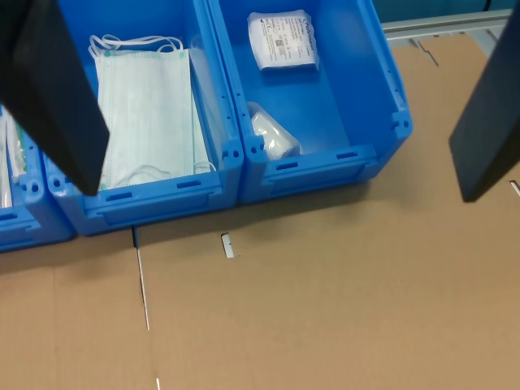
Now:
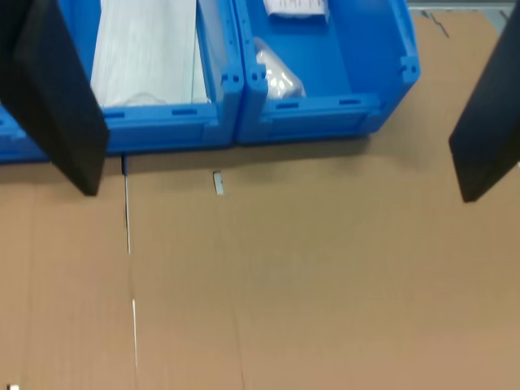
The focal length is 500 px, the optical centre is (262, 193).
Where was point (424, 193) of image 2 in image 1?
[428, 234]
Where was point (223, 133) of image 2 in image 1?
[227, 198]
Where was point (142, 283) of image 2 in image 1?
[164, 359]
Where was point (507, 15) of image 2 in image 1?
[496, 35]
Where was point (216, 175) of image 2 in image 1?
[224, 238]
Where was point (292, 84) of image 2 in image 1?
[289, 143]
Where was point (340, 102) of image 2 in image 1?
[337, 157]
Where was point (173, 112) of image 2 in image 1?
[178, 186]
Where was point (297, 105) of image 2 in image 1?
[297, 164]
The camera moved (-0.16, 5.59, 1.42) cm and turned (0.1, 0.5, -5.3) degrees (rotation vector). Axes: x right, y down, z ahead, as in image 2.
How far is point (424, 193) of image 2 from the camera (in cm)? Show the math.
In image 1: (428, 234)
Lens distortion: small
Corrected for the turn = (428, 234) rotated by (-0.1, -0.5, 5.3) degrees = (419, 250)
Disparity in y = 250 - 193 = 57 px
Pixels from centre = 250 - 193 = 57 px
Depth = (focal length · move down - pixels from centre · move ahead) / disparity = (500 · 5.59 - 57 · 1.42) / 57 = (2795 - 80.94) / 57 = 2714.06 / 57 = 47.6 cm
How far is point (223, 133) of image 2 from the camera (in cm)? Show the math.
In image 1: (227, 198)
Lens distortion: small
Corrected for the turn = (227, 198) rotated by (-0.1, -0.5, 5.3) degrees = (222, 195)
Disparity in y = 195 - 133 = 62 px
Pixels from centre = 195 - 193 = 2 px
Depth = (focal length · move down - pixels from centre · move ahead) / disparity = (500 · 5.59 - 2 · 1.42) / 62 = (2795 - 2.84) / 62 = 2792.16 / 62 = 45.0 cm
